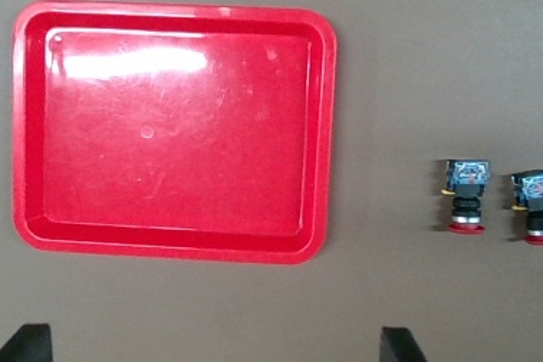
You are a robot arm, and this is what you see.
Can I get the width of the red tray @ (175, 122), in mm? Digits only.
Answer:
332
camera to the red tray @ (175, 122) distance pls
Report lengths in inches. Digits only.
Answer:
23.8
